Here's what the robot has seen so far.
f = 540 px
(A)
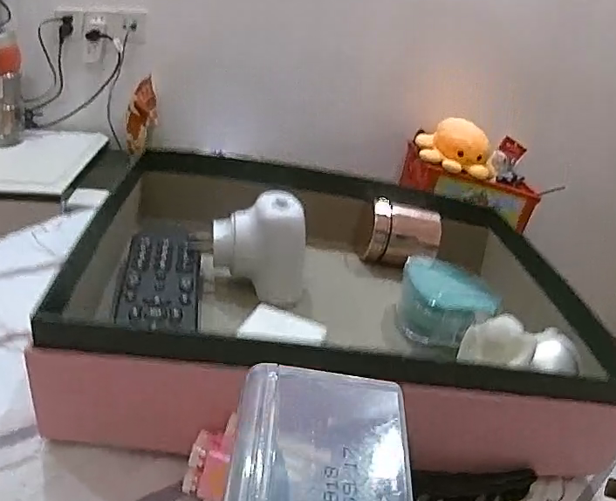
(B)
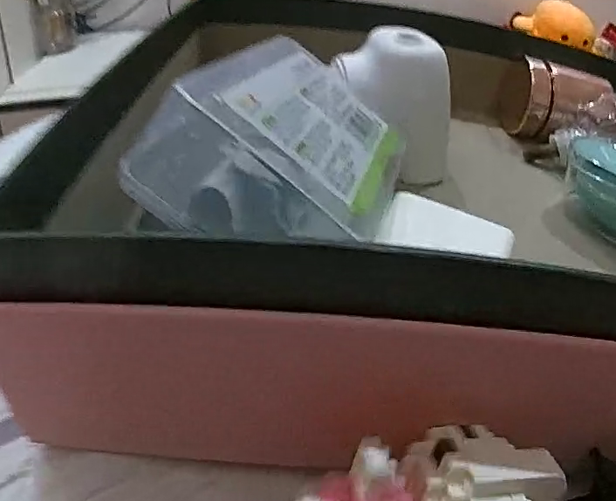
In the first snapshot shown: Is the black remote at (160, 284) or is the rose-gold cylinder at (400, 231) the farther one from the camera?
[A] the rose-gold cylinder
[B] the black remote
A

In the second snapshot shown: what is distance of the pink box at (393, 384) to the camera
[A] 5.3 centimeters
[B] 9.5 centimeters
B

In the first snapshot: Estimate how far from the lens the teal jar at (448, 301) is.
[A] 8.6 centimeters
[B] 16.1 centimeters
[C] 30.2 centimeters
C

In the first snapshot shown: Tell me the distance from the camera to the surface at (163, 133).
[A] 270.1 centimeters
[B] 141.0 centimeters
B

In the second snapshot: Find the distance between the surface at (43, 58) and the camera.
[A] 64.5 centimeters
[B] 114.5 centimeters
B

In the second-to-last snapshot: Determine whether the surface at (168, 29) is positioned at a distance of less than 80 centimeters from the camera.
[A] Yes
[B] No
B

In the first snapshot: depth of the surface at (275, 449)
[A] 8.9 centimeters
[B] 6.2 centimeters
A

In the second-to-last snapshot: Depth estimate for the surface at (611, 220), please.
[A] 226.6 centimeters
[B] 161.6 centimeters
B

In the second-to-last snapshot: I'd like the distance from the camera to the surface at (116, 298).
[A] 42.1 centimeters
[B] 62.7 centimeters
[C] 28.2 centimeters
C

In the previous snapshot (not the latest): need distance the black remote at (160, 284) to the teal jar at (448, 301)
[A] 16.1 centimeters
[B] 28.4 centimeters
A

